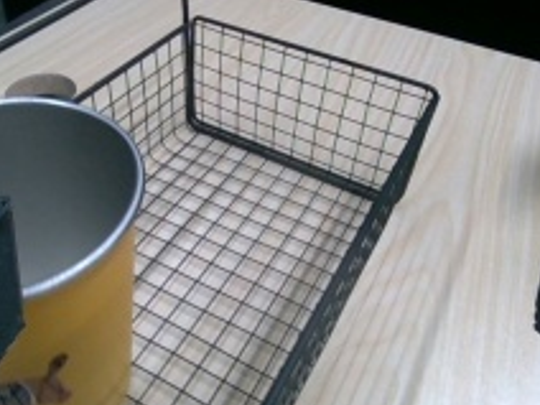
Q: The point at 100,72 and the cup near 57,345: which one is nearer to the camera? Reply in plain English.
A: the cup near 57,345
Q: The cup near 57,345 to the point at 475,161, how far? Reply in plain English.
A: It's about 29.6 cm.
Q: Of the point at 475,161 and the basket near 350,258, which lies nearer to the camera? Reply in plain English.
A: The basket near 350,258, it seems.
Q: Which has the lower depth value, the point at 19,235 or the point at 100,309? Reply in plain English.
A: The point at 100,309.
Q: Is the point at 538,230 further back in the scene than the point at 472,141? (yes/no)
A: No.
Q: Estimate the distance that separates the point at 472,141 and the basket near 350,258. Reply in plain English.
A: 22.8 cm or so.
Q: How far is the point at 19,235 away from the point at 538,230? Reply in plain English.
A: They're about 27.5 cm apart.
